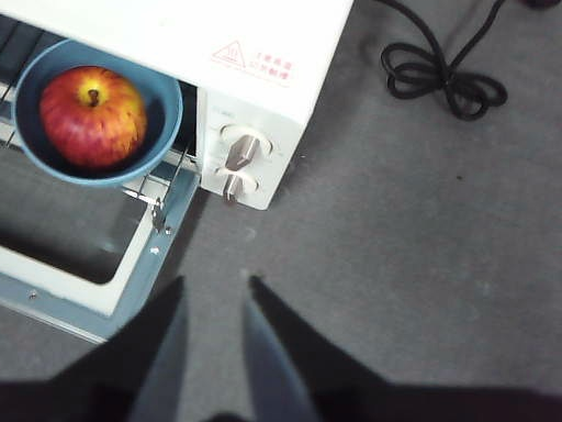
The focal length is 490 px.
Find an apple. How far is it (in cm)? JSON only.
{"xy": [93, 117], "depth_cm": 33.2}
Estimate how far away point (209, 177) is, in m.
0.42
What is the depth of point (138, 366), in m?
0.08
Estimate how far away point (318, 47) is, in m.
0.30
